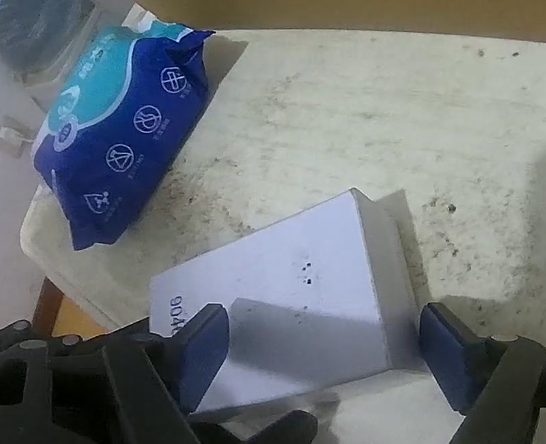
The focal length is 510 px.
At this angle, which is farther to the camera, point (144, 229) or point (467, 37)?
point (144, 229)

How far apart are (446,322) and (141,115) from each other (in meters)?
0.21

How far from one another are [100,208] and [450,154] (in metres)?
0.19

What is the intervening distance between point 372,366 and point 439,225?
0.269 ft

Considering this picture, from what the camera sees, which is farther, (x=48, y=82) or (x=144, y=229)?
(x=48, y=82)

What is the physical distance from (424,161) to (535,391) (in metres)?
0.15

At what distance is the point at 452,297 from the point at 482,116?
0.249 feet

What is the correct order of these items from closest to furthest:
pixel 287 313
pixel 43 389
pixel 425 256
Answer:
pixel 43 389
pixel 287 313
pixel 425 256

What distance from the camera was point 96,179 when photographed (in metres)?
0.28

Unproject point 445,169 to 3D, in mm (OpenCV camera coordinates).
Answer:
(70, -21, 201)

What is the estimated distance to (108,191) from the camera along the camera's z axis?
0.29 meters

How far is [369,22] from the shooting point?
0.788 feet

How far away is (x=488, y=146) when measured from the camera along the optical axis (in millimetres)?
192

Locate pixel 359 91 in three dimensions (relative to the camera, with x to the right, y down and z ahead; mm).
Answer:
(41, -62, 239)

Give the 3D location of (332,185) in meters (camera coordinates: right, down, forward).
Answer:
(0.027, -0.016, 0.232)

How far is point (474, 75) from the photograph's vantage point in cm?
20.5

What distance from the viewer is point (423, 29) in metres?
0.22

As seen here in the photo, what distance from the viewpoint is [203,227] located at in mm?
273

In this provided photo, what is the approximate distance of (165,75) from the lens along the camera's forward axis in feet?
0.91

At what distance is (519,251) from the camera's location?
17.2cm

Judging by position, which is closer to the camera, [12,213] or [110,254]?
[110,254]

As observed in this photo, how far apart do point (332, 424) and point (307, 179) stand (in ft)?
0.37

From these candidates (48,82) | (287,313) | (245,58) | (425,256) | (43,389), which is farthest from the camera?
(48,82)
